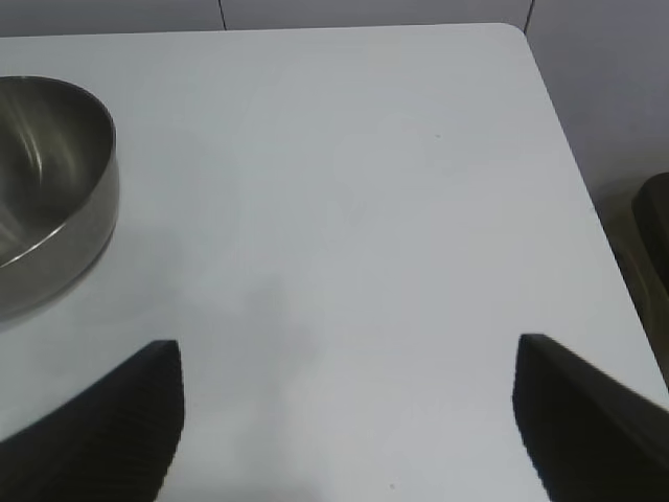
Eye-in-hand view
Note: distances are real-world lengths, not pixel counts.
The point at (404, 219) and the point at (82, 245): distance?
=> 24.8 cm
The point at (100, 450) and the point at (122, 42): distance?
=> 63.8 cm
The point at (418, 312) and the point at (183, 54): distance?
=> 41.1 cm
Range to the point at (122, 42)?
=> 62.7 cm
